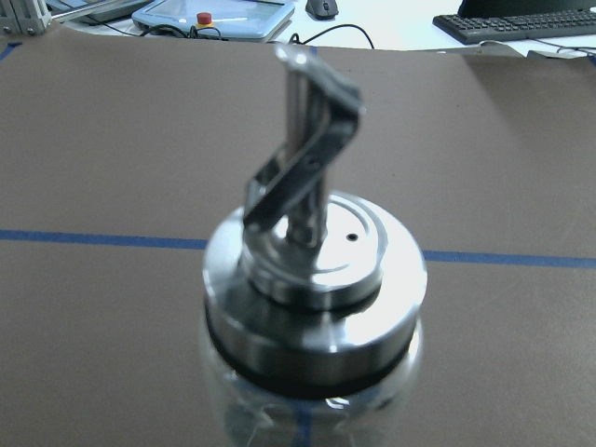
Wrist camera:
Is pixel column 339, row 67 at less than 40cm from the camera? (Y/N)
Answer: N
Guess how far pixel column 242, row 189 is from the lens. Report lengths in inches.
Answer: Approximately 14.9in.
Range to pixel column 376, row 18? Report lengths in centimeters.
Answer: I'd estimate 102.7cm.
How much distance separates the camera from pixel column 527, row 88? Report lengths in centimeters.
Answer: It's roughly 55.1cm from the lens.
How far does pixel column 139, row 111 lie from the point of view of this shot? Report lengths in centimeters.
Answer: 46.7cm or so.
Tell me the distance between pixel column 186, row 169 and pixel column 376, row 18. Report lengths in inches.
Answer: Roughly 32.4in.
